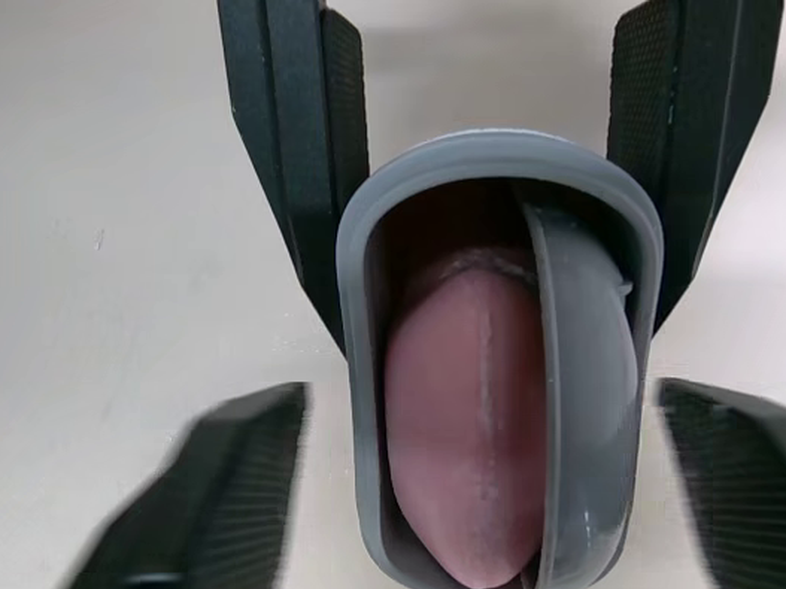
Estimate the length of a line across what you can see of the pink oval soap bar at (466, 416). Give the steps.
Actual size ≈ 4.2 cm
Opposite edges: (466, 269), (466, 586)
Size in pixels = 586 - 269 = 317 px
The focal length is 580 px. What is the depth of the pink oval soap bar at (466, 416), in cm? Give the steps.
Depth = focal length * actual size / size in pixels = 580 * 4.2 / 317 = 7.7 cm
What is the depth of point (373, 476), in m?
0.083
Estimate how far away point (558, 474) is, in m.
0.068
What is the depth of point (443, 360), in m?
0.072
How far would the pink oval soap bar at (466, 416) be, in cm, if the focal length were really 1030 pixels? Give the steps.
Depth = focal length * actual size / size in pixels = 1030 * 4.2 / 317 = 13.6 cm
